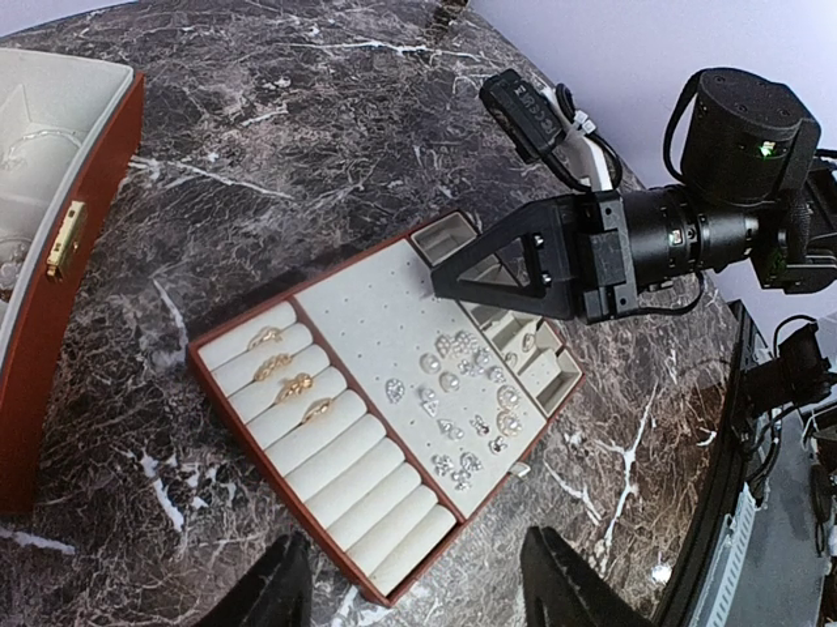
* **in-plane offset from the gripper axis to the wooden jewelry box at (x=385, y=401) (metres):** left: 0.015, then down: 0.045
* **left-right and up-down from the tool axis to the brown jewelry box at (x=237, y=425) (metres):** left: 0.079, then down: 0.035
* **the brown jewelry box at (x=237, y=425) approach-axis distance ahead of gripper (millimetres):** 89
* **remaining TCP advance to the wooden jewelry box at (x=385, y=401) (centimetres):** 12.6
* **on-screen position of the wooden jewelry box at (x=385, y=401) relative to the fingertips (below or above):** above
